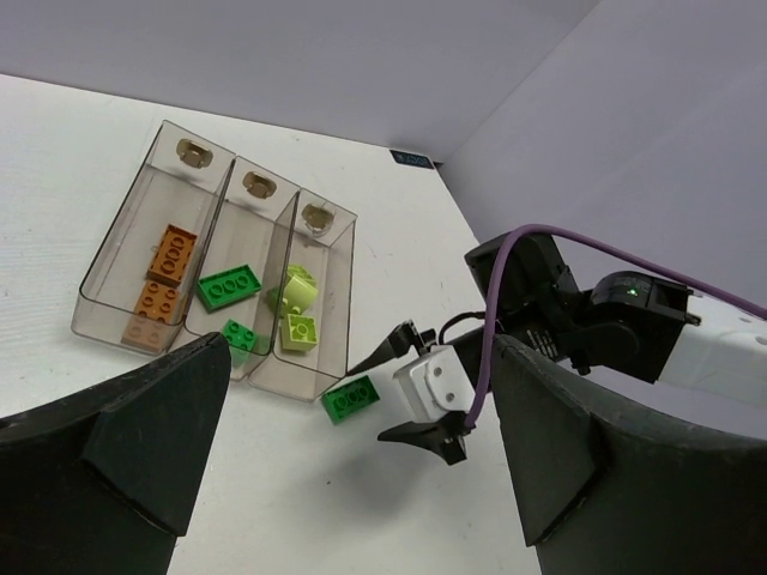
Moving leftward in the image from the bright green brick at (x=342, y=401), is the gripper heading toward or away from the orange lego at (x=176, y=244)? toward
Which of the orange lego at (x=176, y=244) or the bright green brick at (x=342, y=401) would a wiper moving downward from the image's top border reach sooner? the orange lego
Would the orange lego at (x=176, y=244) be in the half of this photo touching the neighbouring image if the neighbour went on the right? no
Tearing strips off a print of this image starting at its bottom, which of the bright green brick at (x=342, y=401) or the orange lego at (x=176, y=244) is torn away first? the bright green brick
